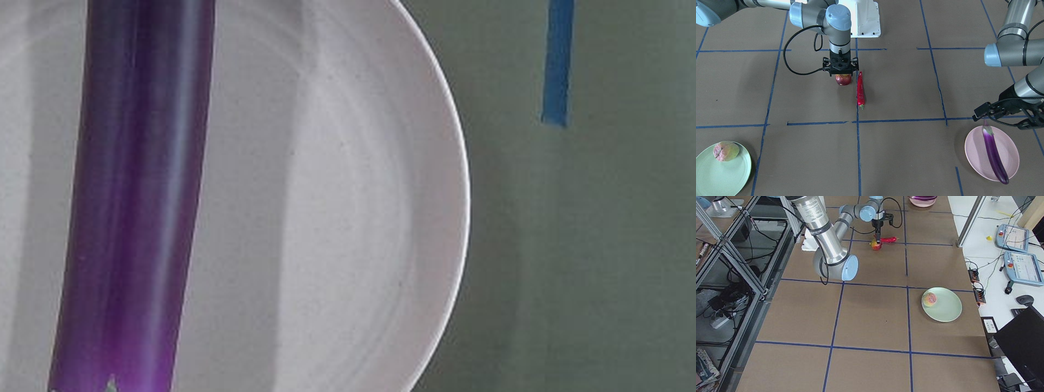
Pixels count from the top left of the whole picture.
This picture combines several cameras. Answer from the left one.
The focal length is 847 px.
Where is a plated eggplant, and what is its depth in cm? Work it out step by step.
Pixel: (132, 190)
Edges: (71, 213), (194, 225)
Apparent size = √((194 − 71)² + (225 − 213)²) = 124 px
True size ≈ 3.8 cm
Depth = focal length × true size / apparent size = 847 × 3.8 / 124 = 26.0 cm
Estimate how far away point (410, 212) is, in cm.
31.6
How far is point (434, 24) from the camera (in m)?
0.33
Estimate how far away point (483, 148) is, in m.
0.33
